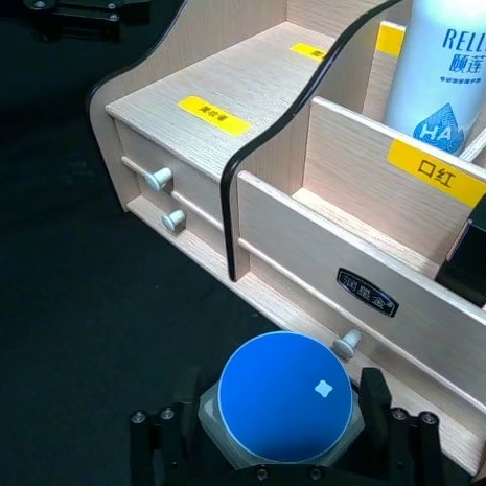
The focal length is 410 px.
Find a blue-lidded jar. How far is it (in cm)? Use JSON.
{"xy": [284, 393], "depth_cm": 16.4}
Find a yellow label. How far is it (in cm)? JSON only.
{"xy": [441, 174], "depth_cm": 18.5}
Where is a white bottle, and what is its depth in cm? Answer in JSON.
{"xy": [452, 68], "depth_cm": 16.9}
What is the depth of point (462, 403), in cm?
18.7
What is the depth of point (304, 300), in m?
0.231
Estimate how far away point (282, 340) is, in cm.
17.9
